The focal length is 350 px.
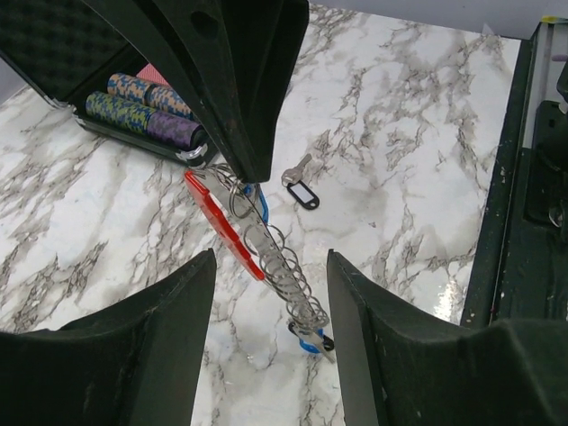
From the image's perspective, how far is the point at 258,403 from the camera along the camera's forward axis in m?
0.301

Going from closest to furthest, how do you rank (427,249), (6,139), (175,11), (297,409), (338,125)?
(175,11) < (297,409) < (427,249) < (338,125) < (6,139)

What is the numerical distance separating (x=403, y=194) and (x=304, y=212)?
117 millimetres

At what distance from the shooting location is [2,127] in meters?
0.522

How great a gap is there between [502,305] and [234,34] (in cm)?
34.3

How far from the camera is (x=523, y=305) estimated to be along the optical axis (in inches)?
13.04

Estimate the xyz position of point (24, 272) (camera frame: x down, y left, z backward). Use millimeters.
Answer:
(66, 287, -386)

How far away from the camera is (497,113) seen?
46.8 centimetres

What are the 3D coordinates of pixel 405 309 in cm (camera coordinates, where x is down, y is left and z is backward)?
(2.4, -3.1, -8.9)

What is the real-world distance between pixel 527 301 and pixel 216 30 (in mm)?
369

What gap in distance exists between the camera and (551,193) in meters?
0.388

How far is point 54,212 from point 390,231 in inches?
15.74

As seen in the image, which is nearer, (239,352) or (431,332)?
(431,332)

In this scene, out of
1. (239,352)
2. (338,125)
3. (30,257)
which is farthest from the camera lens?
(338,125)

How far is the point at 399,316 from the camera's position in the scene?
8.2 centimetres

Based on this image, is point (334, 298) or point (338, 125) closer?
point (334, 298)

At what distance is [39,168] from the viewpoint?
0.471m

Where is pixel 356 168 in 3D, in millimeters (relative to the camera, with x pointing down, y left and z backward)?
(-54, -89, -433)

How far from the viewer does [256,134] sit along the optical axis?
0.153 metres

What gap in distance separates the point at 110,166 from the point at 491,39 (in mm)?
607

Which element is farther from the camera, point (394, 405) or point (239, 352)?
point (239, 352)

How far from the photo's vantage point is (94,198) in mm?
436

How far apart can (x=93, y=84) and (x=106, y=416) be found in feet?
1.778
